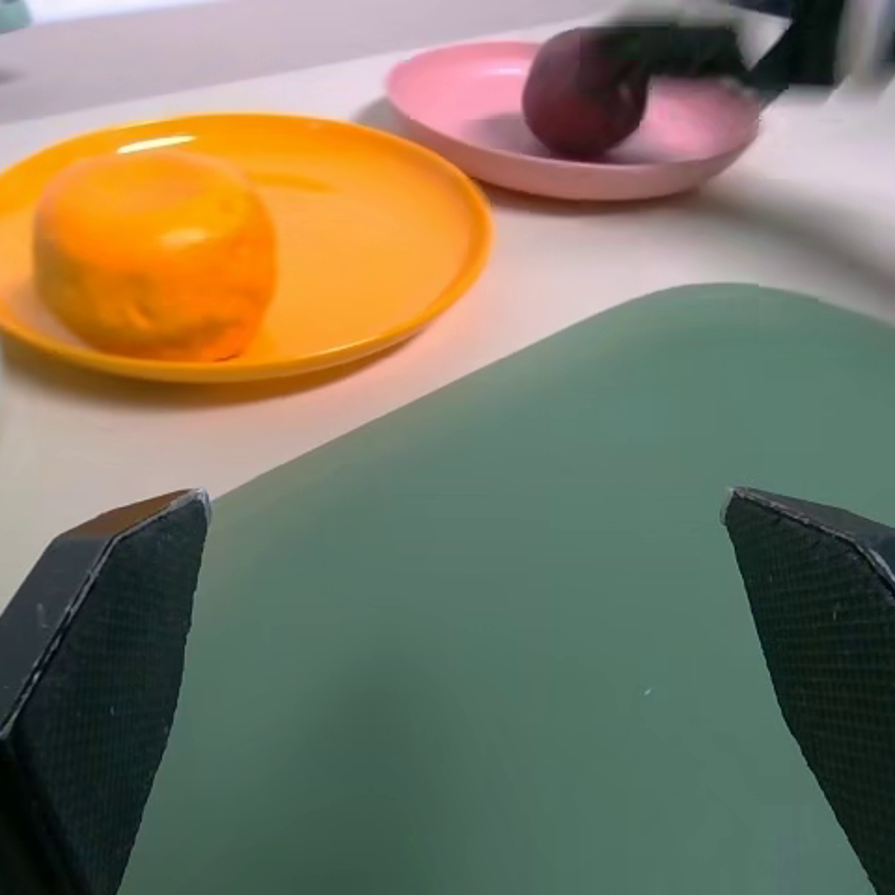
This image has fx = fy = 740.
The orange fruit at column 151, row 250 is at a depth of 20.8 centimeters.
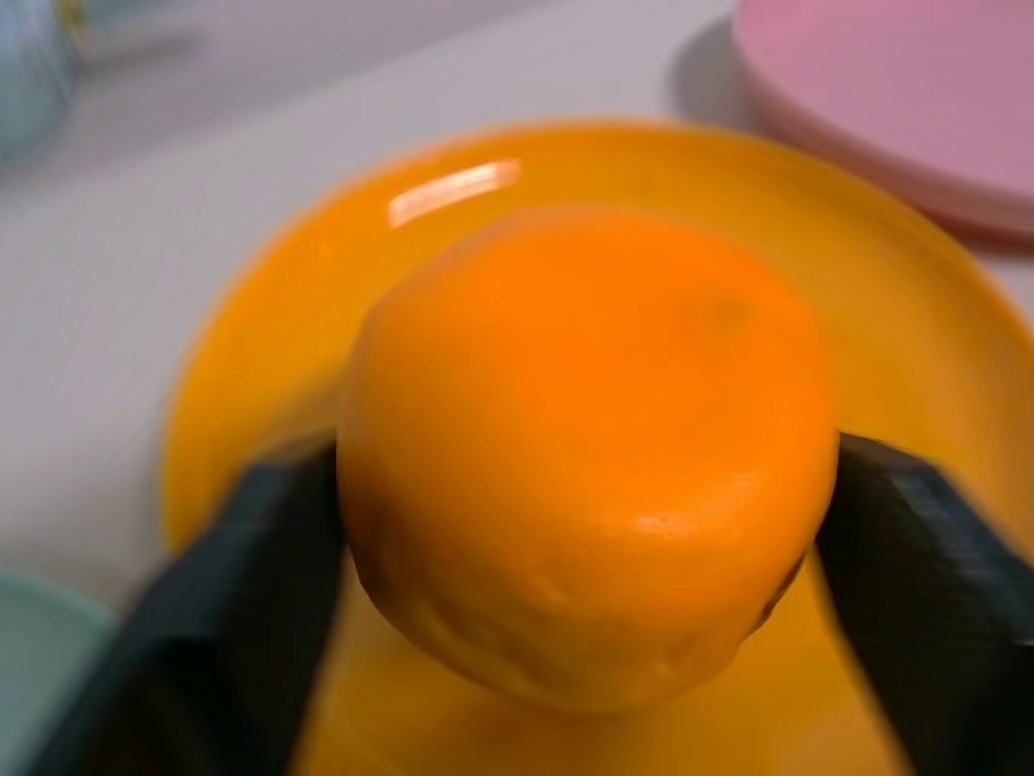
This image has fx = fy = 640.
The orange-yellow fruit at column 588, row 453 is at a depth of 6.8 centimeters.
